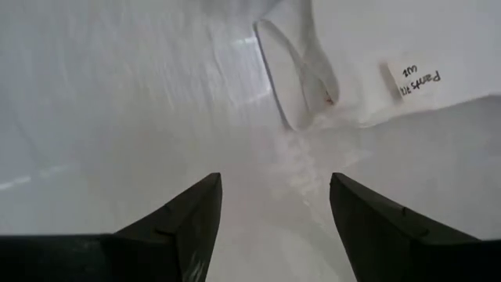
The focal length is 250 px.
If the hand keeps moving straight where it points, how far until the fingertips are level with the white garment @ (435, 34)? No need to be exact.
Projected onto the approach axis, the distance from the fingertips to the white garment @ (435, 34) comes to 15 cm.
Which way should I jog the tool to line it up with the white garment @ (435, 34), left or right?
Measured against the claw, the white garment @ (435, 34) lies right.
